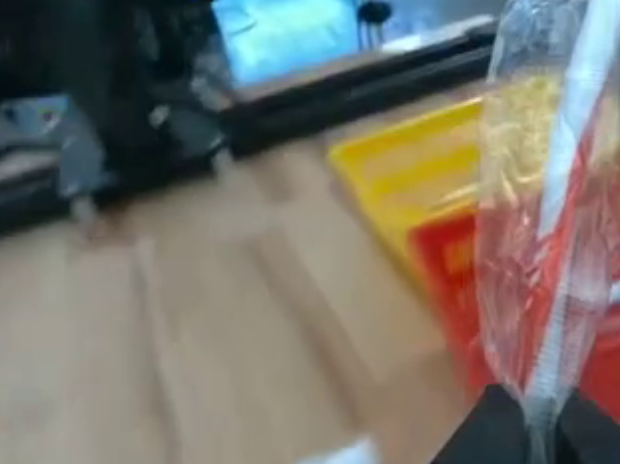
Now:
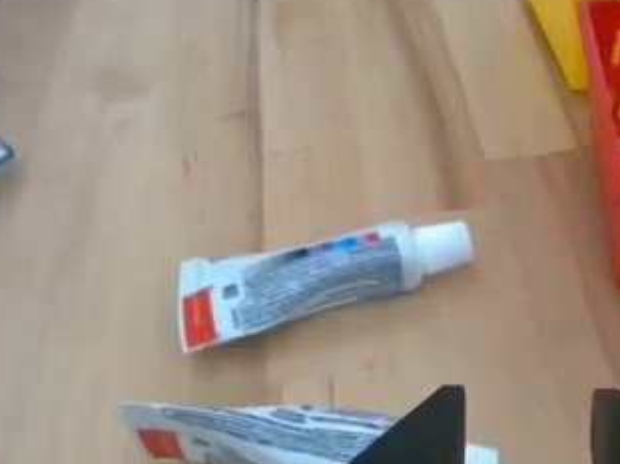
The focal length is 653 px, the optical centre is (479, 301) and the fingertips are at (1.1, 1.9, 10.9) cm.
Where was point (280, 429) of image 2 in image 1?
out of view
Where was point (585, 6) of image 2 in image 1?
[413, 235]
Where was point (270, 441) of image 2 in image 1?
out of view
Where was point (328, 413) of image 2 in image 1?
out of view
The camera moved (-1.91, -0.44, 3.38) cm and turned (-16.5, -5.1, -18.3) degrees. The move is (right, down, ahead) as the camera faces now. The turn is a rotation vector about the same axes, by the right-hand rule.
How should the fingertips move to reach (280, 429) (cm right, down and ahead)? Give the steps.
In image 1: out of view, so can't triangulate
Depth ≈ 17.4 cm
Right of the camera = (x − centre x) × depth ÷ focal length = (280 − 479) × 17.4 ÷ 653 = -5.3 cm
Down from the camera = (y − centre y) × depth ÷ focal length = (429 − 301) × 17.4 ÷ 653 = 3.4 cm
Offset = (right, down, depth) − fingertips = (-5.3, 3.4, 17.4) − (1.1, 1.9, 10.9) = (-6.4, 1.5, 6.5) cm
Between the fingers? no
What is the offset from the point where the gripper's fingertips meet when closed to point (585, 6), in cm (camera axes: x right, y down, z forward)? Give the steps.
In image 1: (413, 235)
Lens distortion: small
Without the rotation = (413, 235) rotated by (16.5, 5.1, 18.3) degrees = (525, 28)
Disparity in x = 525 − 585 = -60 px
Pixels from centre = 525 − 479 = 46 px
Depth = (focal length × move right − pixels from centre × move ahead) ÷ disparity = (653 × (-1.91) − 46 × 3.38) ÷ (-60) = (-1247.23 − 155.48) ÷ (-60) = -1402.71 ÷ (-60) = 23.4 cm
Right of the camera = (x − centre x) × depth ÷ focal length = (585 − 479) × 23.4 ÷ 653 = 3.8 cm
Down from the camera = (y − centre y) × depth ÷ focal length = (6 − 301) × 23.4 ÷ 653 = -10.6 cm
Offset = (right, down, depth) − fingertips = (3.8, -10.6, 23.4) − (1.1, 1.9, 10.9) = (2.7, -12.5, 12.5) cm
Between the fingers? no
